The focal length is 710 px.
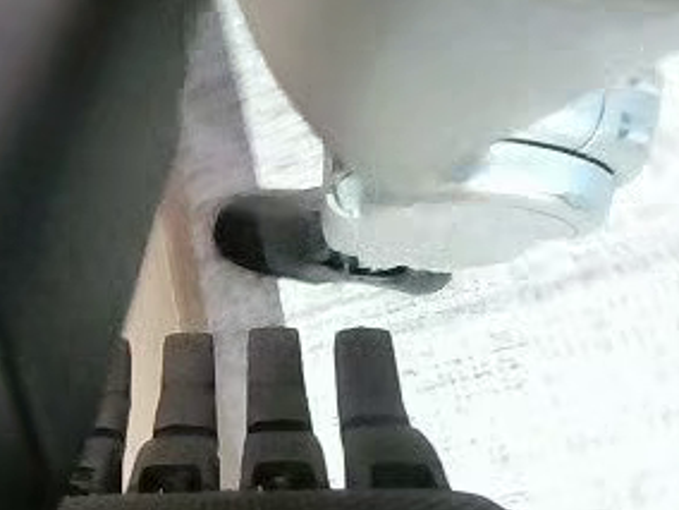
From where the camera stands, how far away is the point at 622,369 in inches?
24.95

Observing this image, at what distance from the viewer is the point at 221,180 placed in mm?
658

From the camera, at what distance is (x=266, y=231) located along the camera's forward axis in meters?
0.612

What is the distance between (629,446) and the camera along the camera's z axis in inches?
24.84

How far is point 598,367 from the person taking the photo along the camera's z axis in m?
0.634
